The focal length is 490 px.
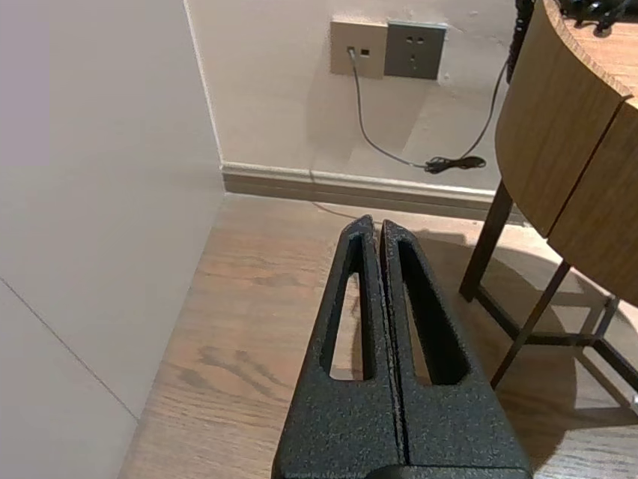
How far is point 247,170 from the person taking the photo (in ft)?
3.305

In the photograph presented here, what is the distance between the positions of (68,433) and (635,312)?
0.921 meters

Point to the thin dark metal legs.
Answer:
(530,326)

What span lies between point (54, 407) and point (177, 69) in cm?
50.7

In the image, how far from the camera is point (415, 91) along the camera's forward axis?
31.77 inches

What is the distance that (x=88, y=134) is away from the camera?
0.563 meters

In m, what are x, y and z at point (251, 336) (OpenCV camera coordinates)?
(-0.117, 0.167, 0.837)

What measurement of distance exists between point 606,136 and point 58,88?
507 millimetres

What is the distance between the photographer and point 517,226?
100.2cm

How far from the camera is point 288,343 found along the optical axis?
2.715 feet

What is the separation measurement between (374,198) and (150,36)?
0.520m

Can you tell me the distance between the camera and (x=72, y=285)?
0.560 metres

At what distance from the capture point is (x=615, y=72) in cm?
34.3

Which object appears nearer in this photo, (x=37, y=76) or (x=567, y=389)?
(x=37, y=76)

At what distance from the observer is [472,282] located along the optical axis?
84.2cm

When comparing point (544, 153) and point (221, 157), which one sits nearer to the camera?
point (544, 153)

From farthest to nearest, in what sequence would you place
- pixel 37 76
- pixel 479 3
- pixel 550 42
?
pixel 479 3, pixel 37 76, pixel 550 42

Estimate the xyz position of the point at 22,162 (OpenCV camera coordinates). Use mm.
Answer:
(-280, -72, 466)

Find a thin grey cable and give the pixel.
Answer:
[359,99]
